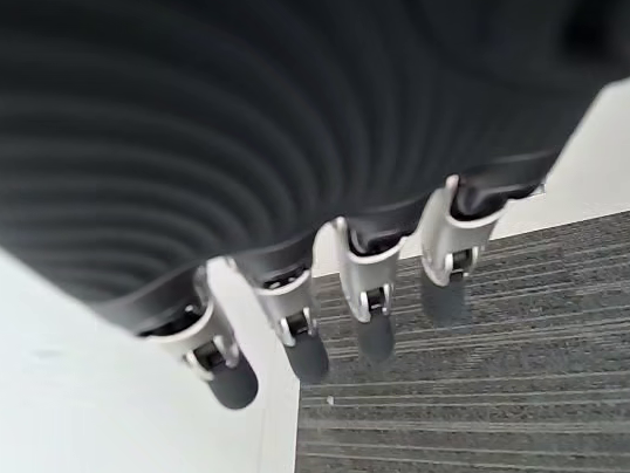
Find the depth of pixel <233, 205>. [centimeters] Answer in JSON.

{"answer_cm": 5.6}

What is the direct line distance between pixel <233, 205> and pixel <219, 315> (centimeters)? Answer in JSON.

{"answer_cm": 4.3}

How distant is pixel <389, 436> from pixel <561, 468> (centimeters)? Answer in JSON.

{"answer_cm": 17.3}

